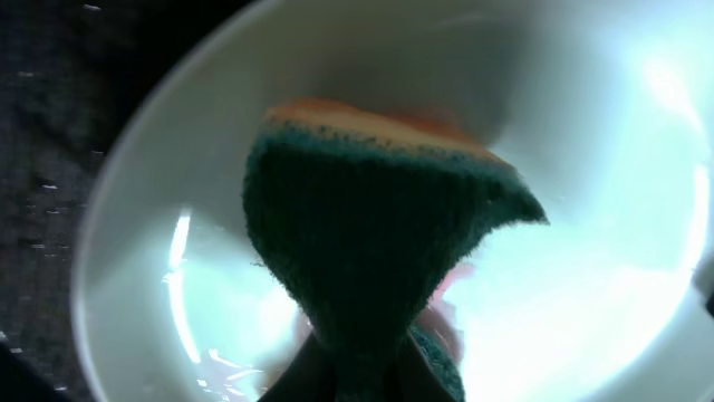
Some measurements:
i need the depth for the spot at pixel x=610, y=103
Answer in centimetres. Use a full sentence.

The spot at pixel x=610, y=103 is at a depth of 9 cm.

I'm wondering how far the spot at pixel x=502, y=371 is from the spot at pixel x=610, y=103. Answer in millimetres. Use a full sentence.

The straight-line distance between the spot at pixel x=610, y=103 and the spot at pixel x=502, y=371 is 95 mm.

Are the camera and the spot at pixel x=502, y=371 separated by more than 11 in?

no

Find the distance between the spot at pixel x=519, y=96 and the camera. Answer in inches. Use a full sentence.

Looking through the camera, the spot at pixel x=519, y=96 is about 4 in away.

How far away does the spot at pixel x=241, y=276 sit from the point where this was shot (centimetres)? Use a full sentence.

From the viewpoint of this photo, the spot at pixel x=241, y=276 is 10 cm away.

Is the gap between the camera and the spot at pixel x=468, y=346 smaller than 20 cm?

yes

